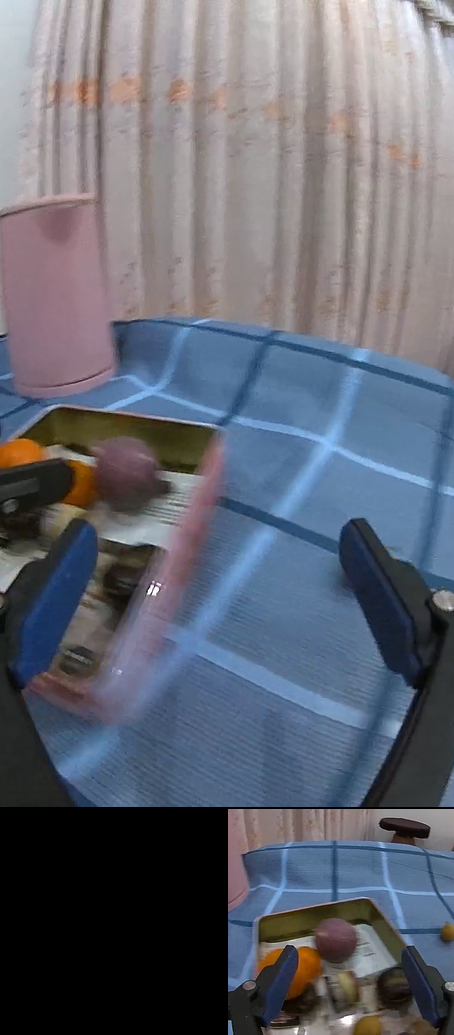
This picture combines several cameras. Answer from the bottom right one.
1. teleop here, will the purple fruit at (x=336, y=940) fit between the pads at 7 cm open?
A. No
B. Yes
B. Yes
